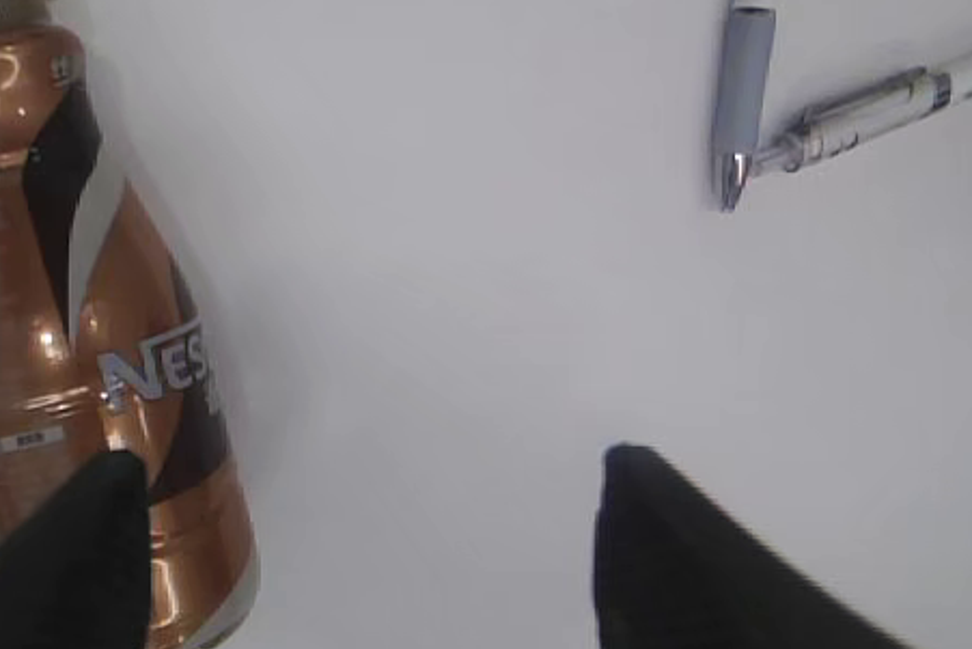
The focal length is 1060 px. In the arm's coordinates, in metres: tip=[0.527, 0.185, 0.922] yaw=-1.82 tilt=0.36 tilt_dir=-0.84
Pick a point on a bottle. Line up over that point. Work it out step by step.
Bottle: pixel (65, 333)
Going straight down, the gripper lands at: (242, 324)
Error right in the image ≈ -0.041 m
Error up in the image ≈ 0.006 m
Image right, in the arm's axes = (cos(yaw), sin(yaw)) = (cos(-1.82), sin(-1.82)) = (-0.247, -0.969)
Image up, in the arm's axes = (-sin(yaw), cos(yaw)) = (0.969, -0.247)
Move = error right × image right + error up × image up = -0.041 × (-0.247, -0.969) + 0.006 × (0.969, -0.247) = (0.016, 0.038) m
New position = tip + move = (0.527, 0.185) + (0.016, 0.038) = (0.543, 0.223) m
Length of the move = √(0.016² + 0.038²) = 0.041 m
Lined up before the move (within 0.02 m)? 0.041 ≥ 0.02, so no
